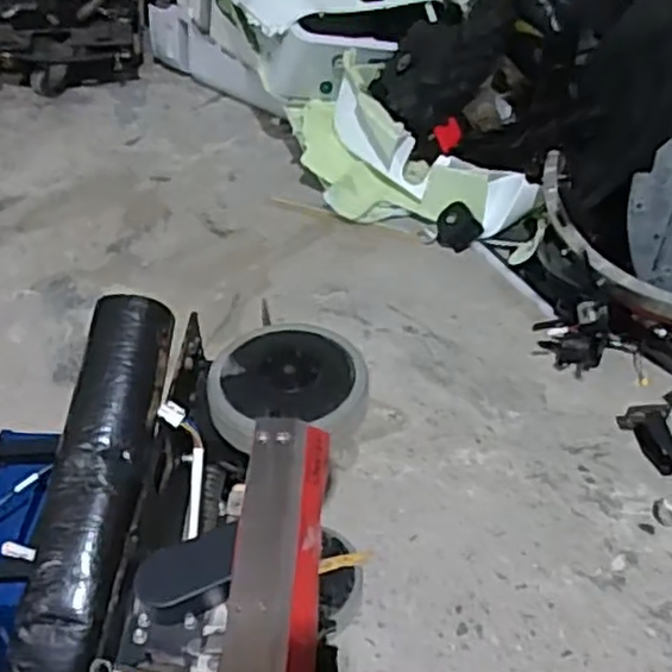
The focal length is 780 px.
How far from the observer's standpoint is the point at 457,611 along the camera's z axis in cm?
97.4

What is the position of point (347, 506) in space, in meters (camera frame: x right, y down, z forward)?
(0.017, 0.236, 1.085)

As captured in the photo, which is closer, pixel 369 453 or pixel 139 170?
pixel 369 453

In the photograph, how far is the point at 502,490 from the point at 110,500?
0.671 meters

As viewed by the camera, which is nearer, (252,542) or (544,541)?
(252,542)

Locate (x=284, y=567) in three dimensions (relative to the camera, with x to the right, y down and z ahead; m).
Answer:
(-0.035, 0.160, 0.539)

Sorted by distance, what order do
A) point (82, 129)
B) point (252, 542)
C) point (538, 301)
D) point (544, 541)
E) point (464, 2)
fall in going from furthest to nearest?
point (82, 129), point (464, 2), point (538, 301), point (544, 541), point (252, 542)

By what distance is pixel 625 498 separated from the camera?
3.571 ft

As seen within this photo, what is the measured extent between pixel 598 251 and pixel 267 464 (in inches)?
32.64

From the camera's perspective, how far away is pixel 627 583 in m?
1.006

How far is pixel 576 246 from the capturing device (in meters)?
1.258

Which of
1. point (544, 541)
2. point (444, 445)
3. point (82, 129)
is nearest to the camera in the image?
point (544, 541)

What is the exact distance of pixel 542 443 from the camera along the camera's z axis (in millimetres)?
1154

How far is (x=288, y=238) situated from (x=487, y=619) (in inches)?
32.81

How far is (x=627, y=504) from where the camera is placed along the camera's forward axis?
1.083 meters

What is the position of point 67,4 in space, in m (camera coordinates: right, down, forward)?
(-0.651, -0.805, 1.893)

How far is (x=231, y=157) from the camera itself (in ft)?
5.703

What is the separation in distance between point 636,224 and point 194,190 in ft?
2.935

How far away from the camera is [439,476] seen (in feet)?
3.680

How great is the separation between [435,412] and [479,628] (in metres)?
0.350

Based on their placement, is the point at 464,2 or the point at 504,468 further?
the point at 464,2

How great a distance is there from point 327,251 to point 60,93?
927 millimetres

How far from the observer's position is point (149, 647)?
54.9 centimetres
